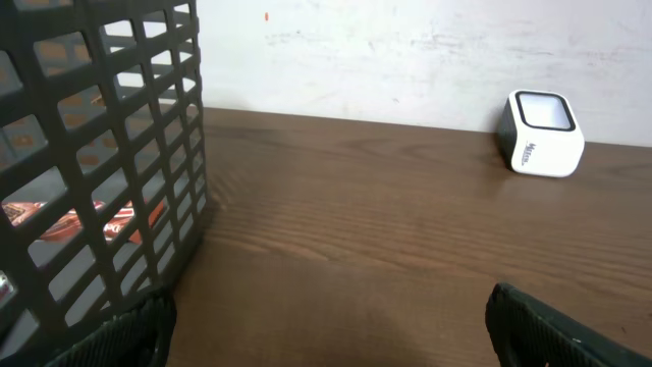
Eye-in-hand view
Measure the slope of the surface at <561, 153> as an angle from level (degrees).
89
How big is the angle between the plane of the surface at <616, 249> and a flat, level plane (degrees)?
0
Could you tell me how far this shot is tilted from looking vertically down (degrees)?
55
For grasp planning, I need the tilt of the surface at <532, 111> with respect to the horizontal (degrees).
19
